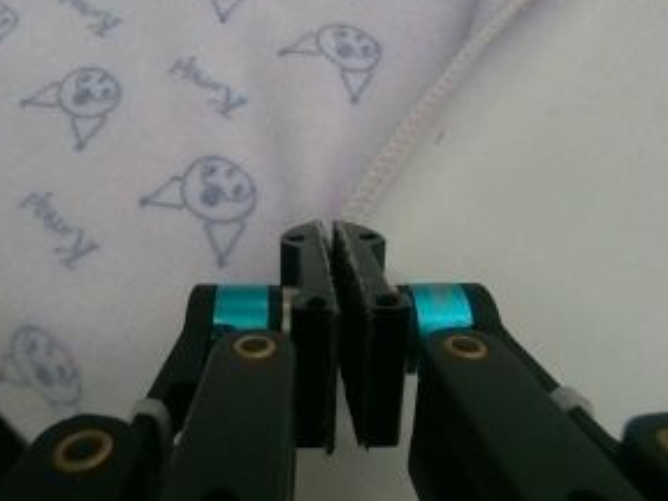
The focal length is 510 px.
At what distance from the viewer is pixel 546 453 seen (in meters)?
0.05

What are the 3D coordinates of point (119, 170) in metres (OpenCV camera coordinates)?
(-0.054, -0.020, 0.122)

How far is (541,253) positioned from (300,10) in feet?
0.34

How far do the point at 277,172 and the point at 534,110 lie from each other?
0.07 m

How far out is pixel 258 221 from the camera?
0.374ft

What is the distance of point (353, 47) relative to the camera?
147mm

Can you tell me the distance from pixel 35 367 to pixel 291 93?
0.09 m

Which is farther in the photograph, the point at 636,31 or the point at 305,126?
the point at 636,31

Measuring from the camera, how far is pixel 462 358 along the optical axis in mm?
68

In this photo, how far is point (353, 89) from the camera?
0.447ft

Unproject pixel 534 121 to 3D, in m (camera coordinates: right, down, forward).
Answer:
(0.053, -0.034, 0.141)

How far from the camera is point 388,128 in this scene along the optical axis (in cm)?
13.0

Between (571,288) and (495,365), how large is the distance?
0.06 meters

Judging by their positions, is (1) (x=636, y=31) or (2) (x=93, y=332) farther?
(1) (x=636, y=31)

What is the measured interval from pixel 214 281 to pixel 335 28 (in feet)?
0.30

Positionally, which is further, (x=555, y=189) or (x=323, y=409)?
(x=555, y=189)

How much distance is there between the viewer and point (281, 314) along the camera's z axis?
8.1 centimetres

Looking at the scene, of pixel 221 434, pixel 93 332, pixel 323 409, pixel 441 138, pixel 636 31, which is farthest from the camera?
pixel 636 31

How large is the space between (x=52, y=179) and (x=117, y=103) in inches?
1.20

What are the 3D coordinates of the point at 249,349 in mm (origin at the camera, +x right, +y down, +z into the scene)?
(-12, 14, 70)

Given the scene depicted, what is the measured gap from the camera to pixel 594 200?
13.0 centimetres

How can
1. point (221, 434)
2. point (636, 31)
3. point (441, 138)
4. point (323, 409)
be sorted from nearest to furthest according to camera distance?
point (221, 434) < point (323, 409) < point (441, 138) < point (636, 31)

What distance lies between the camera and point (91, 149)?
12.6 centimetres
